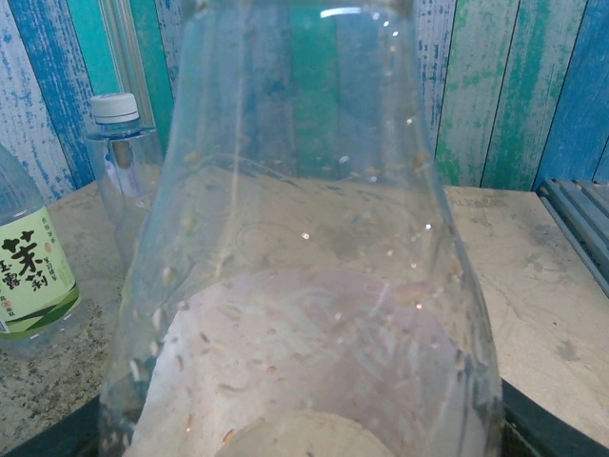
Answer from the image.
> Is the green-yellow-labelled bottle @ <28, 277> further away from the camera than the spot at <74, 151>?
No
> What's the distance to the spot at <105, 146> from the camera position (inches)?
It's 11.4 in away.
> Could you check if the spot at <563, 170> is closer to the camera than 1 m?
Yes
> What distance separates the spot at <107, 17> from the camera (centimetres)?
63.4 cm or so.
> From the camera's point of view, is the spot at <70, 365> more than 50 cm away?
No
